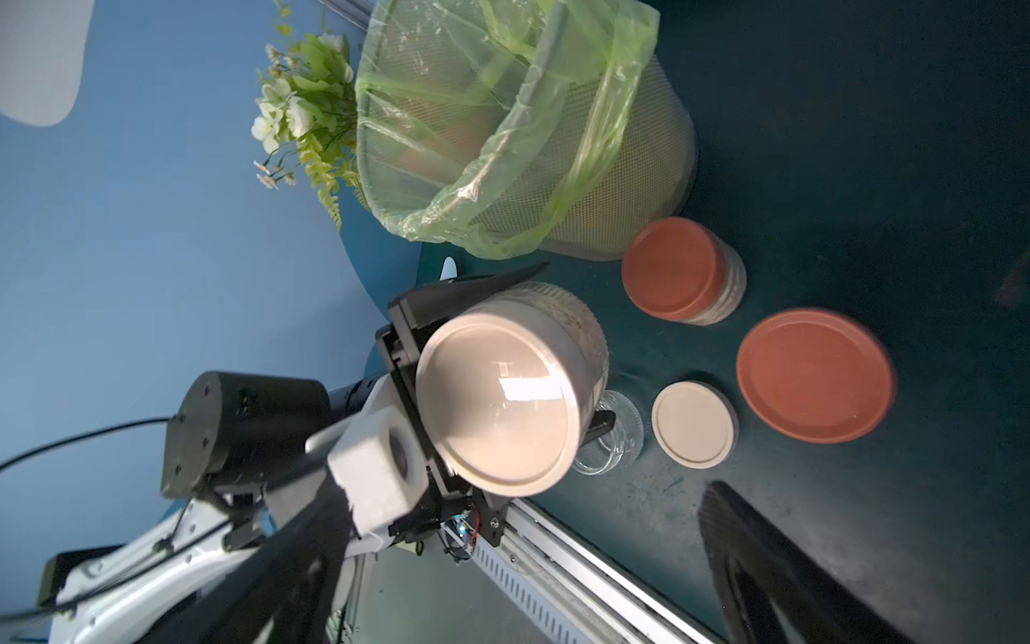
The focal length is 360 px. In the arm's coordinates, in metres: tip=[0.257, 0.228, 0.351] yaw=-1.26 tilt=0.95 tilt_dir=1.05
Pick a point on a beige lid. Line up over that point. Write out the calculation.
Beige lid: pixel (499, 367)
Spot straight below the gripper: (770, 413)
Error right in the picture ≈ -0.041 m
Error up in the picture ≈ 0.035 m
Picture right, in the arm's axes = (cos(yaw), sin(yaw)) = (cos(-1.26), sin(-1.26)) = (0.306, -0.952)
Picture up, in the arm's axes = (-sin(yaw), cos(yaw)) = (0.952, 0.306)
Move = error right × picture right + error up × picture up = -0.041 × (0.306, -0.952) + 0.035 × (0.952, 0.306) = (0.021, 0.050) m
New position = tip + move = (0.257, 0.228) + (0.021, 0.050) = (0.278, 0.278) m
Length of the move = √(0.021² + 0.050²) = 0.054 m
Lined up before moving (within 0.02 m)? 0.054 ≥ 0.02, so no
